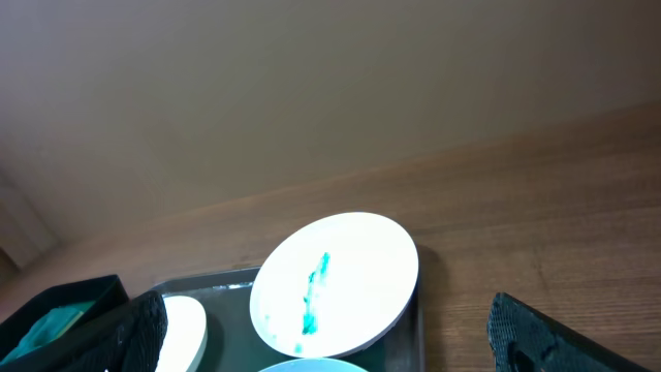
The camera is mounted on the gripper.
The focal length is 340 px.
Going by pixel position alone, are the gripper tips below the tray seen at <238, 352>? no
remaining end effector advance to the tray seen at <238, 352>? 16.4 centimetres
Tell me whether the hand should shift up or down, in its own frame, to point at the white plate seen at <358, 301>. down
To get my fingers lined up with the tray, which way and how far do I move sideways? 9.2 centimetres to the left
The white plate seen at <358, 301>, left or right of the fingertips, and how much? 3.0 centimetres to the right
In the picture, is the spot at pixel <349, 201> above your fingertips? yes
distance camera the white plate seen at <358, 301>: 32.9 centimetres
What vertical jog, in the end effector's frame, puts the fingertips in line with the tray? 22.4 centimetres down
